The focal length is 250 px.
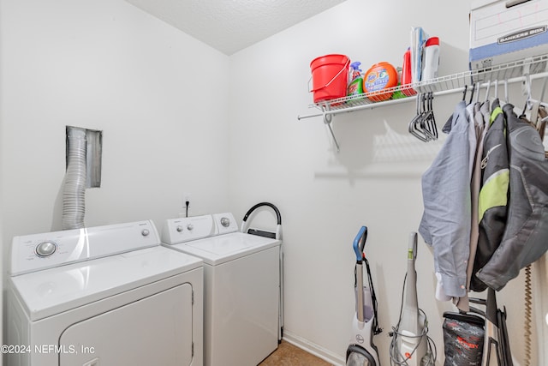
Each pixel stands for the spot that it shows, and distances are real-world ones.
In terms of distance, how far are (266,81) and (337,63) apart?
943 mm

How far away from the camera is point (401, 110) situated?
1.62 m

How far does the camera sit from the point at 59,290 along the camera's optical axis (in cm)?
107

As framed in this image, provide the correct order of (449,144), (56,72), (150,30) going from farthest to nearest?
(150,30) > (56,72) > (449,144)

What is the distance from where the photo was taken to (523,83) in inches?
46.8

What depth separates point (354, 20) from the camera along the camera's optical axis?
182 centimetres

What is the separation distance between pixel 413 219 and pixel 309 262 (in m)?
0.86

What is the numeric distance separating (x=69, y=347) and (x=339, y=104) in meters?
1.87

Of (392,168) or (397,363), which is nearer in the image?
(397,363)

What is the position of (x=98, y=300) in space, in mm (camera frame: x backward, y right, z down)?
(-1062, -757, 505)

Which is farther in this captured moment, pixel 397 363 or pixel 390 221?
pixel 390 221

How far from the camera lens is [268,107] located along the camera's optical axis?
2.32m

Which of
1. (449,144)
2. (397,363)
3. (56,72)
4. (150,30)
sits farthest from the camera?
(150,30)

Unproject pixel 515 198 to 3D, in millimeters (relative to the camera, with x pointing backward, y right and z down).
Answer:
(-827, 810, 52)

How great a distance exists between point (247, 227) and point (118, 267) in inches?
48.2

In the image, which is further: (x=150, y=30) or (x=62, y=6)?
(x=150, y=30)

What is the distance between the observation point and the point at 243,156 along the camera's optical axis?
2514mm

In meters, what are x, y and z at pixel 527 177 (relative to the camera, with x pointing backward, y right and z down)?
(-0.81, 0.83, -0.02)

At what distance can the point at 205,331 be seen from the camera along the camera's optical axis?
5.04ft

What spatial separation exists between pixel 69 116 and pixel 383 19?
7.19ft

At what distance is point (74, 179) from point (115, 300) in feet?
2.79

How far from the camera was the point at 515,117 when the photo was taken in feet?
3.03

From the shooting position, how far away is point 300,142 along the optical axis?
210 cm
